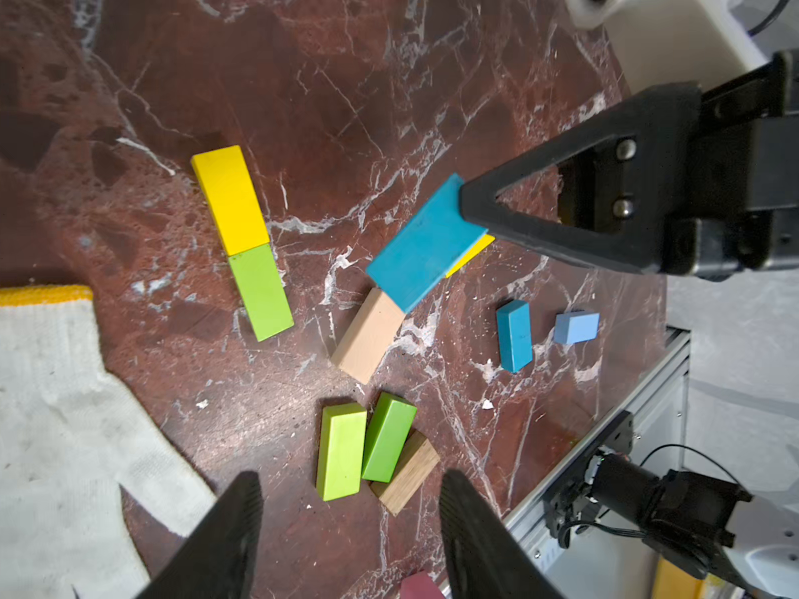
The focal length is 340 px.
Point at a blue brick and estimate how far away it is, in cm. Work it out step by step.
Location: (514, 312)
Edge pixels: (511, 301), (518, 370)
Size in the image = sqrt((518 - 511)**2 + (370 - 301)**2) = 69 px
True size ~ 6.4 cm
Depth = focal length * true size / size in the image = 340 * 6.4 / 69 = 31.5 cm
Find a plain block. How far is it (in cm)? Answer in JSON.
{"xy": [394, 414], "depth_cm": 25.7}
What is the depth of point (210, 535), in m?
0.070
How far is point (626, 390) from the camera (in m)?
0.493
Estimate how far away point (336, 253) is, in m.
0.229
